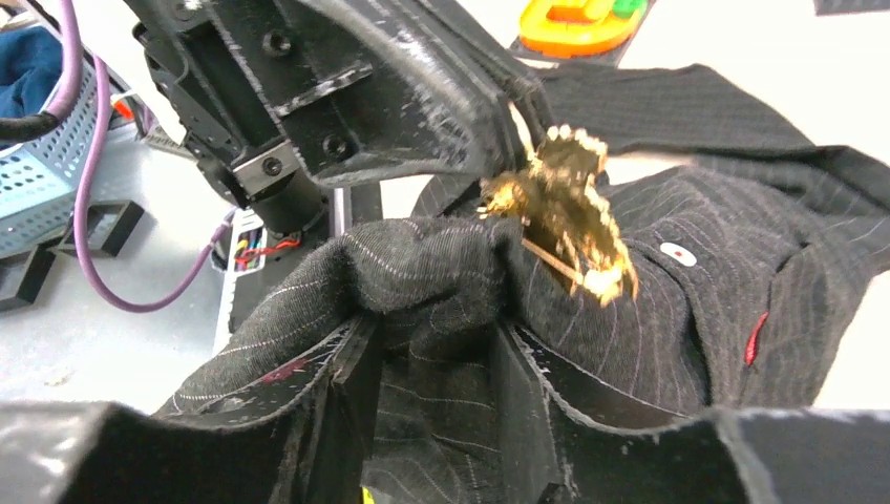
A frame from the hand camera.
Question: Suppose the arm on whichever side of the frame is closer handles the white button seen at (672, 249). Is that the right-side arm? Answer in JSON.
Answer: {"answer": "yes"}

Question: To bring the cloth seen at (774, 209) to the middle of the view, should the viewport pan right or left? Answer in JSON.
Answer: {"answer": "right"}

